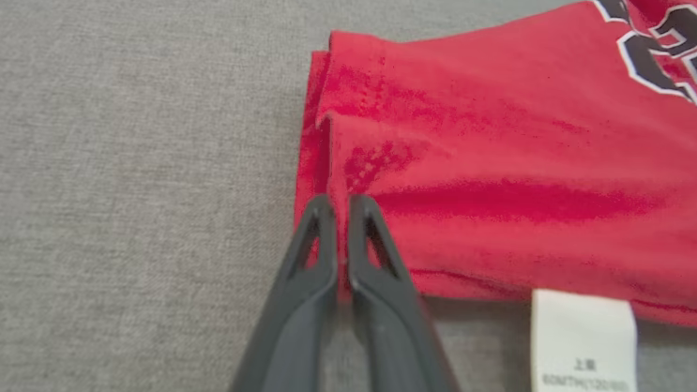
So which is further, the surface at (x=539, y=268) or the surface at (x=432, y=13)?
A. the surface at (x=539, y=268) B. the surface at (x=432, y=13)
B
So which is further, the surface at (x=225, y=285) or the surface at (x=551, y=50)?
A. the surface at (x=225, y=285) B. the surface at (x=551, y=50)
B
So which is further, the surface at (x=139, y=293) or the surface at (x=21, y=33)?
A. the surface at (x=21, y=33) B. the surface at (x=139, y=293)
A
